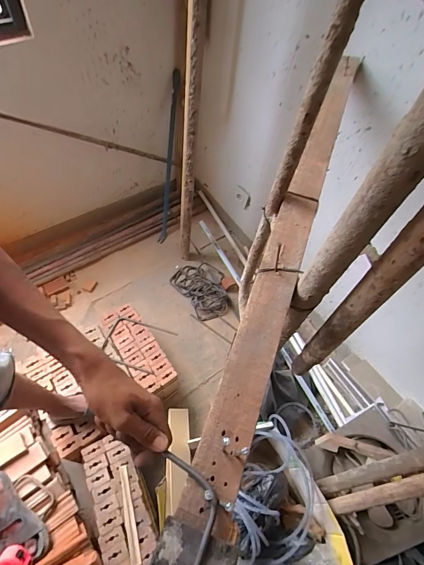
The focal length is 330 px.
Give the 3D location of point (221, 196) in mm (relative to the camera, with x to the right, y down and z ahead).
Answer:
(47, -439, 1685)

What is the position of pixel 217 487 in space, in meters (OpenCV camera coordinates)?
(0.006, 0.224, 0.362)

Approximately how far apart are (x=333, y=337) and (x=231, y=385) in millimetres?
201

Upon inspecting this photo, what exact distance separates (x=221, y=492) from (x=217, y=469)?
23 millimetres

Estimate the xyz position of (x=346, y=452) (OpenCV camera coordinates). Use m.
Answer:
(0.458, 0.577, 1.124)

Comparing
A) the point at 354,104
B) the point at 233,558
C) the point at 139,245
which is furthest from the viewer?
the point at 139,245

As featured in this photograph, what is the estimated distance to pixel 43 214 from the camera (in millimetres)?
1541

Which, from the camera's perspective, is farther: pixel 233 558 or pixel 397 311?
pixel 397 311

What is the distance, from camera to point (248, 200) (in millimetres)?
1510

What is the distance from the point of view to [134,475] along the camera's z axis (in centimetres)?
97.1

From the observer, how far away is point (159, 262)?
5.338ft

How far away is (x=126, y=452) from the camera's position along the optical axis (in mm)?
993

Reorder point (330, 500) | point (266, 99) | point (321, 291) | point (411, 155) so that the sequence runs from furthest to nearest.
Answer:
point (266, 99)
point (330, 500)
point (321, 291)
point (411, 155)

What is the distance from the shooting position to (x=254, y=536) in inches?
36.14

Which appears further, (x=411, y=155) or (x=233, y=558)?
(x=233, y=558)

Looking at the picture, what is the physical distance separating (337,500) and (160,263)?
1.162 meters

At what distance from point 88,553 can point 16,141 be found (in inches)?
50.36

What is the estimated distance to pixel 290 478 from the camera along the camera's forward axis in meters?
1.115

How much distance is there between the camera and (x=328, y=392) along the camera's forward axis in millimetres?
1323

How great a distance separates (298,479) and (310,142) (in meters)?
0.971

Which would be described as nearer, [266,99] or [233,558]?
[233,558]

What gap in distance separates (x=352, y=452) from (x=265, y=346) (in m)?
0.908

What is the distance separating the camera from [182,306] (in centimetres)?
151.0
